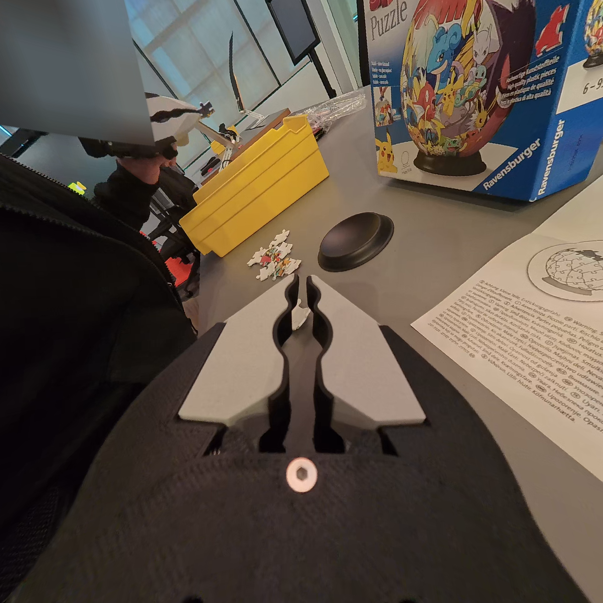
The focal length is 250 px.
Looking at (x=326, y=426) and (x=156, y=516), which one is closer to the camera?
(x=156, y=516)

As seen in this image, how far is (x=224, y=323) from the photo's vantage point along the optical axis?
0.10 m

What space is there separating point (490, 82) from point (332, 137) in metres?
0.56

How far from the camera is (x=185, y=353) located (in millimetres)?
82

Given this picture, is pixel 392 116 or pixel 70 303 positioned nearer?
pixel 70 303

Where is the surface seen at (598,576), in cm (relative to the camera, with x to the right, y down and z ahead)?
(9.8, 9.1, 8.3)

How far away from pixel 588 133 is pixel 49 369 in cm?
41.0

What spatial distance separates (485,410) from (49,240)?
12.78 inches

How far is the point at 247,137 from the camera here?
186.3 centimetres

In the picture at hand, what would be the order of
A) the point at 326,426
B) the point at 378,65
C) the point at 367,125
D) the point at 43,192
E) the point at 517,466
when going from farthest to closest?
the point at 367,125 > the point at 378,65 > the point at 43,192 > the point at 326,426 > the point at 517,466

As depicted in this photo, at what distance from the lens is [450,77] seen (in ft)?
0.63

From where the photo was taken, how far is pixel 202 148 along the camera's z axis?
4.32 meters

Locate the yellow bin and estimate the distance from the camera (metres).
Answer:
(261,186), 0.451 metres

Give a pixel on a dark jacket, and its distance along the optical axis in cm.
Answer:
(81, 293), 22.6 cm

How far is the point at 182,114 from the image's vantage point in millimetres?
390

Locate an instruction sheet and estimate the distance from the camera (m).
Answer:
(522, 326), 0.142 m

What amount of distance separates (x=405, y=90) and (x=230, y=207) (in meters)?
0.32

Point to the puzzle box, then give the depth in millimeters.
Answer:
[473,98], 183 millimeters

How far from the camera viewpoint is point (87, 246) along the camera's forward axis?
233 mm

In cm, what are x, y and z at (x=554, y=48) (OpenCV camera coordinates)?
(13.4, -13.4, 13.4)

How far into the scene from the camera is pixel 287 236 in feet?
1.32

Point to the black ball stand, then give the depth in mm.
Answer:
(355, 240), 268 mm
